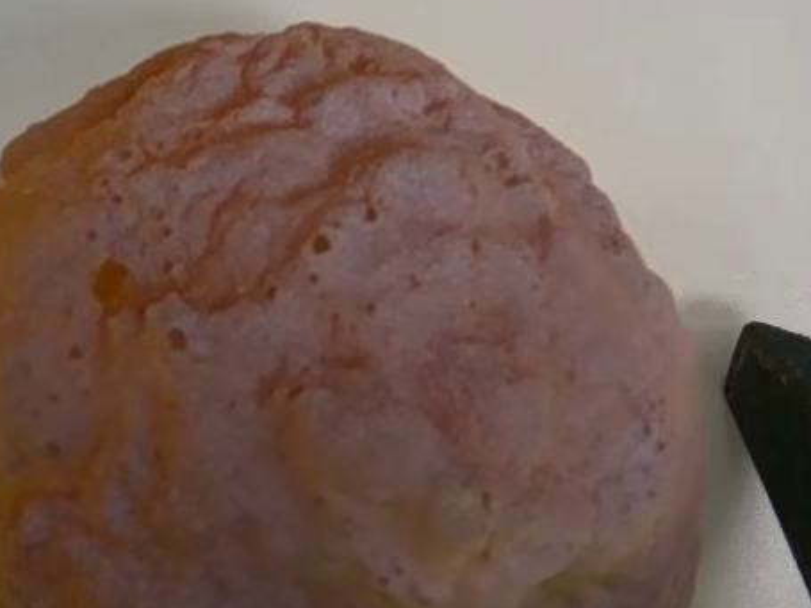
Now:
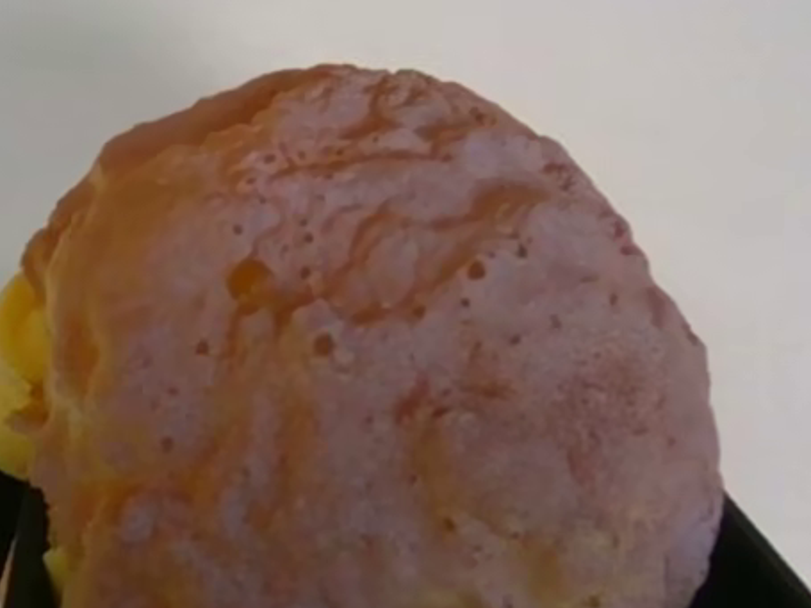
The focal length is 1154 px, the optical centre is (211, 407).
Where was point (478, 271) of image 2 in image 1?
moved
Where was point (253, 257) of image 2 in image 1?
moved
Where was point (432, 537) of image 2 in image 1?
moved
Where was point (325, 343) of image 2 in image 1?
moved
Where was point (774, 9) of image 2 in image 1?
out of view
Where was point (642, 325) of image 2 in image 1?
on the gripper
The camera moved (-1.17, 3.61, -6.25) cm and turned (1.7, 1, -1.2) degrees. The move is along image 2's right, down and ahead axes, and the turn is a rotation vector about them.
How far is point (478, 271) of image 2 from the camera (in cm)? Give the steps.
In image 1: it moved, so can't triangulate
Estimated depth ≈ 9.2 cm
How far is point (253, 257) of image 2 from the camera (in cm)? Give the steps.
In image 1: it moved, so can't triangulate
Estimated depth ≈ 9.3 cm
